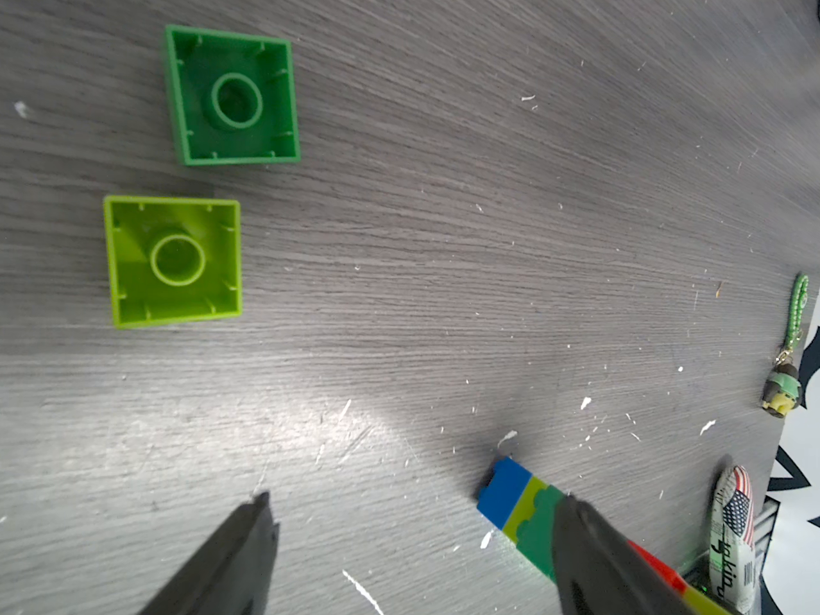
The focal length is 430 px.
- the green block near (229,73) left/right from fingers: left 47 millimetres
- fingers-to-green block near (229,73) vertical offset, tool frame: up 83 millimetres
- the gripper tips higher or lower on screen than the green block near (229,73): lower
